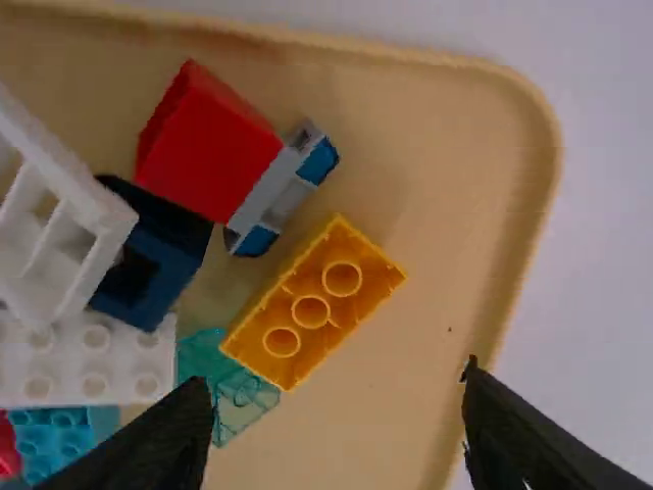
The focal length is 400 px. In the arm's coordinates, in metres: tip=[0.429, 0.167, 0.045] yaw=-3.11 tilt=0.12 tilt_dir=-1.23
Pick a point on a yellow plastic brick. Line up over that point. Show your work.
Yellow plastic brick: at (337, 280)
Spot straight below the gripper: (341, 304)
Offset right in the image: about -0.001 m
Offset up in the image: about 0.009 m
Image right, in the arm's axes = (cos(yaw), sin(yaw)) = (cos(-3.11), sin(-3.11)) = (-1.000, -0.032)
Image up, in the arm's axes = (-sin(yaw), cos(yaw)) = (0.032, -1.000)
Move = offset right * image right + offset up * image up = -0.001 * (-1.000, -0.032) + 0.009 * (0.032, -1.000) = (0.001, -0.009) m
New position = tip + move = (0.429, 0.167) + (0.001, -0.009) = (0.430, 0.158) m
Length of the move = sqrt(0.001^2 + (-0.009)^2) = 0.009 m
Lined up already (within 0.02 m)? 0.009 < 0.02, so yes
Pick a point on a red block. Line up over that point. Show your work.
Red block: at (207, 145)
Spot straight below the gripper: (341, 304)
Offset right in the image: about -0.037 m
Offset up in the image: about 0.054 m
Image right, in the arm's axes = (cos(yaw), sin(yaw)) = (cos(-3.11), sin(-3.11)) = (-1.000, -0.032)
Image up, in the arm's axes = (-sin(yaw), cos(yaw)) = (0.032, -1.000)
Move = offset right * image right + offset up * image up = -0.037 * (-1.000, -0.032) + 0.054 * (0.032, -1.000) = (0.039, -0.053) m
New position = tip + move = (0.429, 0.167) + (0.039, -0.053) = (0.468, 0.114) m
Length of the move = sqrt(0.039^2 + (-0.053)^2) = 0.066 m
Lined up already (within 0.02 m)? 0.066 >= 0.02, so no
